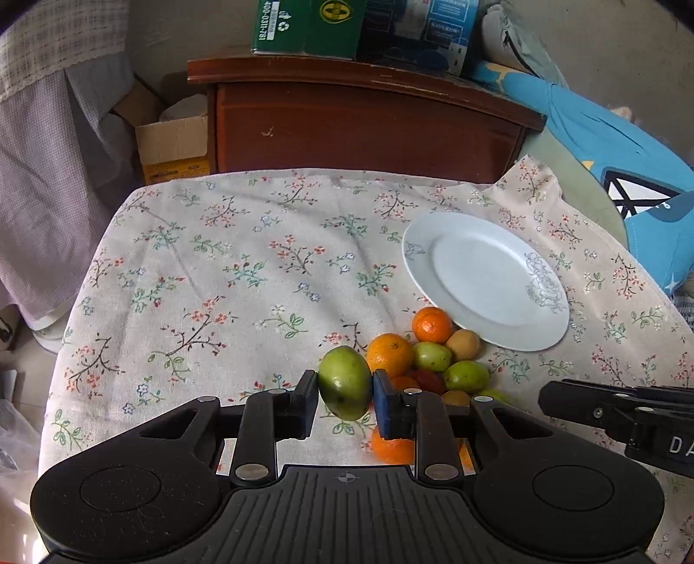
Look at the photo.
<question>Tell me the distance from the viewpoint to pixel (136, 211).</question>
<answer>12.1 inches</answer>
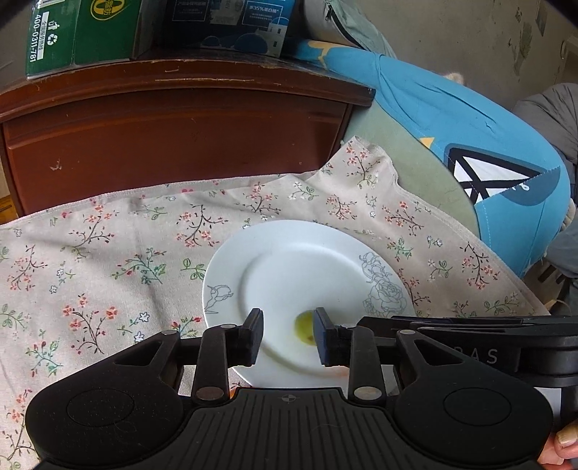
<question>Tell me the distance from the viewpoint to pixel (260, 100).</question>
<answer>10.6 inches</answer>
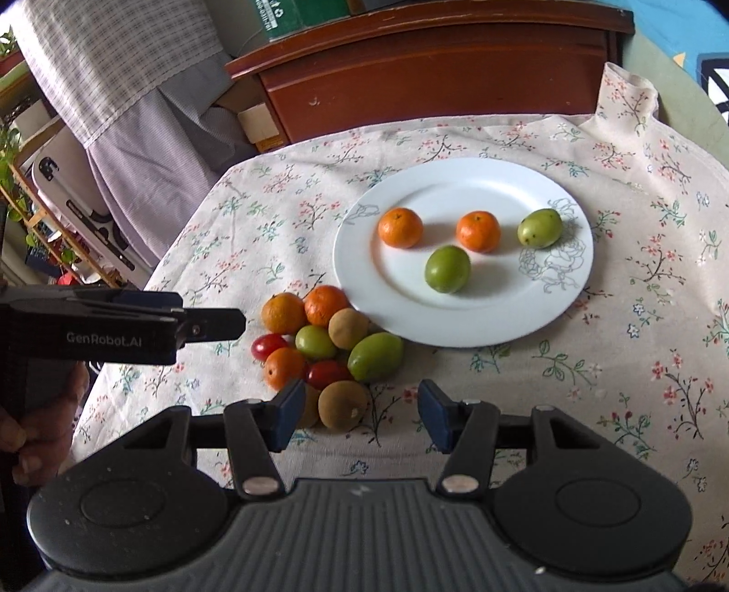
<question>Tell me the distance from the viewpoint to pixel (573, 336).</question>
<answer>7.1 inches</answer>
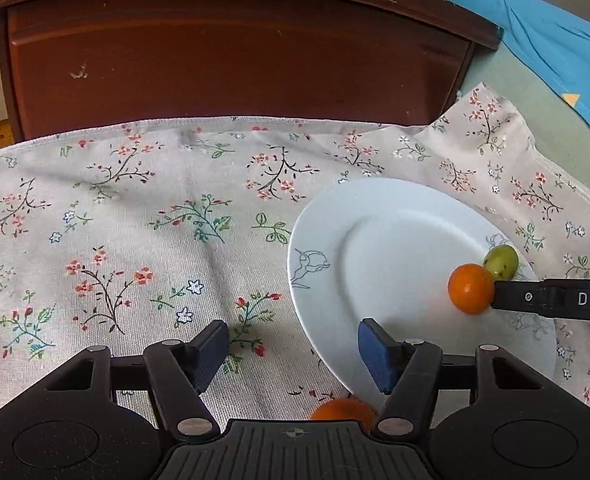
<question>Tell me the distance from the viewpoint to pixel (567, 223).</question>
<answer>9.6 inches</answer>
